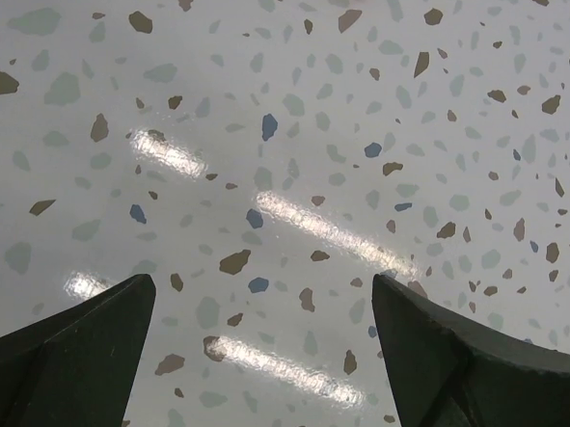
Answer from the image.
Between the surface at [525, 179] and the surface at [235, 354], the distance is 30 centimeters.
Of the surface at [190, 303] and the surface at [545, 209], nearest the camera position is the surface at [190, 303].
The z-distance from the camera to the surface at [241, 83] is 30 centimeters.
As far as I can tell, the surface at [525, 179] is 34 centimeters from the camera.
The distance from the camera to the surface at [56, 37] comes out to 27 centimeters.
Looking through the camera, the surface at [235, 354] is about 28 centimeters away.
